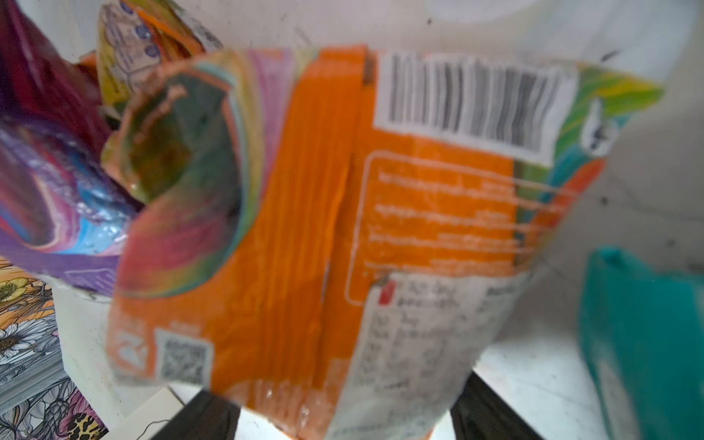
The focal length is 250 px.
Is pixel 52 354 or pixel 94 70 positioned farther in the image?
pixel 52 354

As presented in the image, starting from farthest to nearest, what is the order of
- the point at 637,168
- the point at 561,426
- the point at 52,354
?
1. the point at 52,354
2. the point at 561,426
3. the point at 637,168

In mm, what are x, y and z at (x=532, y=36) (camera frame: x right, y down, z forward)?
(48, -47, 63)

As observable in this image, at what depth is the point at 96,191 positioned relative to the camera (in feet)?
0.222

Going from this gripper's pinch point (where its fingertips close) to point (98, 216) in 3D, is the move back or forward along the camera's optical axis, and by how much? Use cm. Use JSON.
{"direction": "back", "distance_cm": 2.4}

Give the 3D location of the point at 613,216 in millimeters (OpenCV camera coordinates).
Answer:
(73, -4, 67)

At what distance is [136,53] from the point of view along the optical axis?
7.6cm

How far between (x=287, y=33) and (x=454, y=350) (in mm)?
112

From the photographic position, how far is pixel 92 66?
7.6 centimetres

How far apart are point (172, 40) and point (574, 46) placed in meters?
0.114

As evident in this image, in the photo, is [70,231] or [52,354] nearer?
[70,231]

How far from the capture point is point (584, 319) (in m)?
0.076

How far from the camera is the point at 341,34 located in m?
0.083

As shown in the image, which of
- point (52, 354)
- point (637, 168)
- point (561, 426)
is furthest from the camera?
point (52, 354)

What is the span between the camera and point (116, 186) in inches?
2.75

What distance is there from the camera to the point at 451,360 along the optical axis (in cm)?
6.2

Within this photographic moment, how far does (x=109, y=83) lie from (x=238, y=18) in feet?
0.173

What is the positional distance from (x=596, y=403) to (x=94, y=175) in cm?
16.7

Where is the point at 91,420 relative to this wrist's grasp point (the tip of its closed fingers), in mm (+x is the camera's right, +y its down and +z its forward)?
(-618, 376, 505)

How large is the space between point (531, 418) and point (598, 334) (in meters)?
0.043

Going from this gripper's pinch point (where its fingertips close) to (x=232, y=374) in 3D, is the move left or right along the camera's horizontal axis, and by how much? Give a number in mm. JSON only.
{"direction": "left", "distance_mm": 24}

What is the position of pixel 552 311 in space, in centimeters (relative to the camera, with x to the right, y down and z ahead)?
(6.7, 2.4, 8.0)

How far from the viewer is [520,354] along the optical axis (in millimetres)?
89

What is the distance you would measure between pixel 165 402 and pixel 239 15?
32.9 centimetres

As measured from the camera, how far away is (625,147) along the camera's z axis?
0.204 ft

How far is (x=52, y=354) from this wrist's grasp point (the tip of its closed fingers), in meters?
0.874
